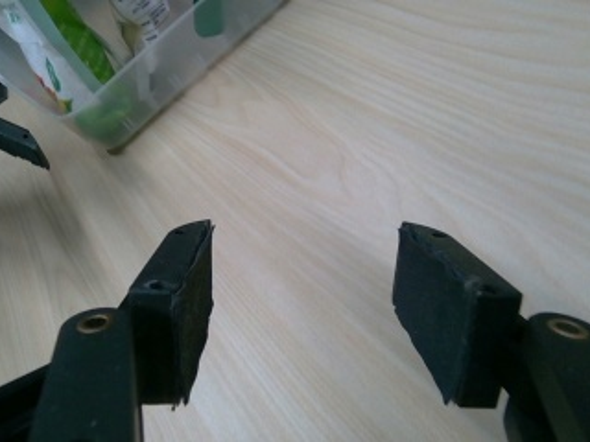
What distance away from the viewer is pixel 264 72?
0.985ft

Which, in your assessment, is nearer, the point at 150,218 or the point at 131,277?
the point at 131,277

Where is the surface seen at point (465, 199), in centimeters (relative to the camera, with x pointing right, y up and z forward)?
(7.9, 1.0, 19.3)

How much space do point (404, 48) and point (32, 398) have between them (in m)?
0.266

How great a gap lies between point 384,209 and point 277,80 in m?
0.141

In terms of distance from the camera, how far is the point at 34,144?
0.727 feet

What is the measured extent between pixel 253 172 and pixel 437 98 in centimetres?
11.4

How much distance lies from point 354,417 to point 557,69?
0.196m

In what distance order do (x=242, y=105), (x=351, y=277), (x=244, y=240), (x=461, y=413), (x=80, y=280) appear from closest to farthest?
(x=461, y=413) < (x=351, y=277) < (x=244, y=240) < (x=80, y=280) < (x=242, y=105)

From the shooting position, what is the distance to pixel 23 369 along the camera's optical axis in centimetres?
23.6

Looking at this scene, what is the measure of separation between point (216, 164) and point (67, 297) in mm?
133

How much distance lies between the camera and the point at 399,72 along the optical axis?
0.249m

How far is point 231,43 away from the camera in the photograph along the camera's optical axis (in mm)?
325

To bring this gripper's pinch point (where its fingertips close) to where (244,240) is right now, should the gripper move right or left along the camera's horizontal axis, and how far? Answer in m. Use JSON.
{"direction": "left", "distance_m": 0.029}

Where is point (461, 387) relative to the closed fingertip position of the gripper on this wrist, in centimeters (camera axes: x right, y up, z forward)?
(3.1, -2.3, -3.6)

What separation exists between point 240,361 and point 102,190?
189 millimetres

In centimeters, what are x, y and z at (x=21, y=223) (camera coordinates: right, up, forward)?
(-23.0, -0.2, 31.7)

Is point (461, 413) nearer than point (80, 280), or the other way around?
point (461, 413)

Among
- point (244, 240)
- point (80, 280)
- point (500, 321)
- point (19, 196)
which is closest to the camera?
point (500, 321)

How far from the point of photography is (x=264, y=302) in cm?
20.2

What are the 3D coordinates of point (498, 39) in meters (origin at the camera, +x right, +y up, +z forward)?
(0.115, 0.103, 0.235)

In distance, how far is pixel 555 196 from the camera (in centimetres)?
17.9

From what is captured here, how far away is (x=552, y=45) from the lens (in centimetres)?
22.0

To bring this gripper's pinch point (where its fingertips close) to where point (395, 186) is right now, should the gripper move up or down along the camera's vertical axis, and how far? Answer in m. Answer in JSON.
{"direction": "up", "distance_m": 0.026}

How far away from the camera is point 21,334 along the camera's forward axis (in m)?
0.251

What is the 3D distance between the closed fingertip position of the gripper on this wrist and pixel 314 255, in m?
0.095
